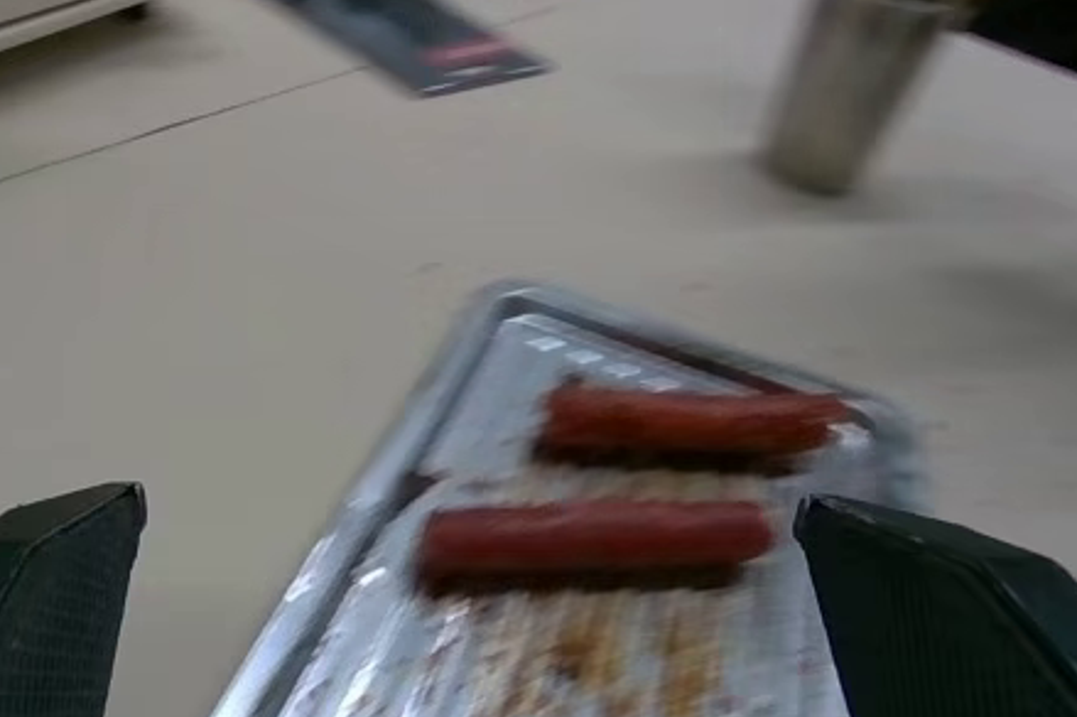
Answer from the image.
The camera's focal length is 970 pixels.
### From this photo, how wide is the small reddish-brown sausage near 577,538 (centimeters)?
1.8cm

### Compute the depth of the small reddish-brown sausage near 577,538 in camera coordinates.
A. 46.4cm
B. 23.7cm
B.

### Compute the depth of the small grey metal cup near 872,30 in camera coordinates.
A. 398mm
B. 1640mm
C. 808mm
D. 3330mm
A.

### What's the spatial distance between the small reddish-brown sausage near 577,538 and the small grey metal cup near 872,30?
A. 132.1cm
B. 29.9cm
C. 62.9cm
B.

